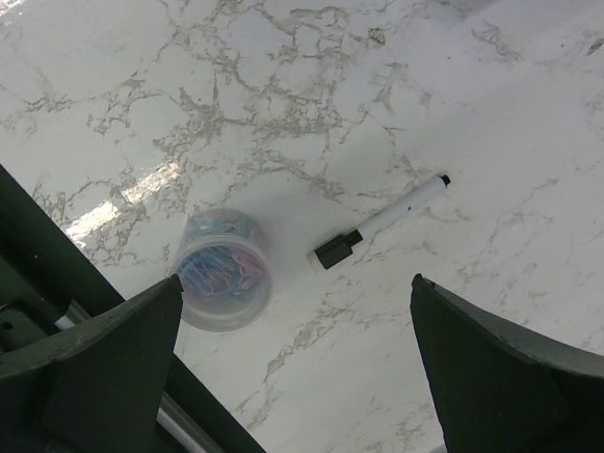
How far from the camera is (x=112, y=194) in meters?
0.250

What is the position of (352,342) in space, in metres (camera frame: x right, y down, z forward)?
(0.041, 0.093, 0.324)

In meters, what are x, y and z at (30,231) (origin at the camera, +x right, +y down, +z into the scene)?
(-0.172, 0.003, 0.254)

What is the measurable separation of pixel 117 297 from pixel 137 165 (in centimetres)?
9.7

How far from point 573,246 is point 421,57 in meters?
0.203

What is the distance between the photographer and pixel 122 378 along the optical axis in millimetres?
99

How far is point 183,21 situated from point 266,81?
0.055 meters

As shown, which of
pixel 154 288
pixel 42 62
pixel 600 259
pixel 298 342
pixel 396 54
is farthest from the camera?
pixel 600 259

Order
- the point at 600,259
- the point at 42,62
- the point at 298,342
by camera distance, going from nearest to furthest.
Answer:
the point at 42,62 < the point at 298,342 < the point at 600,259

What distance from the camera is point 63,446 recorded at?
2.96 inches

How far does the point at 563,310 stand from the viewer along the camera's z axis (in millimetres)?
350

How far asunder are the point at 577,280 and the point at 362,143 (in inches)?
9.02

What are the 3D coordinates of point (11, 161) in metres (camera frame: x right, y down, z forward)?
(-0.169, -0.038, 0.234)

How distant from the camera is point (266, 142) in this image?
0.255m

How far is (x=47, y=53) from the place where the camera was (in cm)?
21.7

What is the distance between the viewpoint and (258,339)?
0.307 m

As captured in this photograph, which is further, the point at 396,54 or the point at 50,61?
the point at 396,54

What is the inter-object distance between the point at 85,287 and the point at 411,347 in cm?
25.4

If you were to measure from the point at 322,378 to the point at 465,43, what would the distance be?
0.266 meters

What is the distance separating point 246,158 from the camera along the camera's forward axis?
25.6cm

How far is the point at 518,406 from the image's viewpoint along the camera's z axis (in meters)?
0.076

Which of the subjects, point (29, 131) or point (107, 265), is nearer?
point (29, 131)
